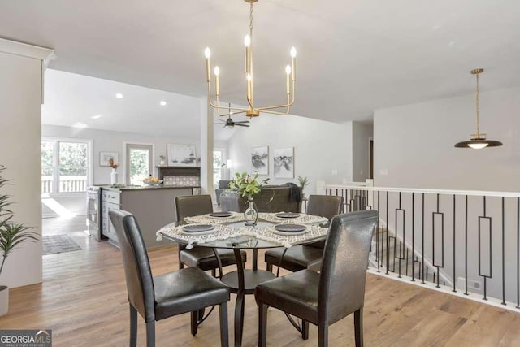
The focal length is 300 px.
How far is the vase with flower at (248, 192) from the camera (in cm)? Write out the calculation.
Endpoints: (248, 173), (248, 225)
Real size ≈ 37.2 cm
Size in pixels = 225 − 173 = 52 px
Depth = focal length × real size ÷ size in pixels = 300 × 37.2 ÷ 52 = 214.6 cm
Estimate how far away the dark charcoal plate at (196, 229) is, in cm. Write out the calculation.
Endpoints: (181, 229), (215, 228)
Real size ≈ 21.5 cm
Size in pixels = √((215 − 181)² + (229 − 228)²) = 34 px
Depth = focal length × real size ÷ size in pixels = 300 × 21.5 ÷ 34 = 189.7 cm
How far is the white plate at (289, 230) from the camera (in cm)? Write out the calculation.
Endpoints: (271, 229), (308, 229)
Real size ≈ 23.3 cm
Size in pixels = 308 − 271 = 37 px
Depth = focal length × real size ÷ size in pixels = 300 × 23.3 ÷ 37 = 188.9 cm
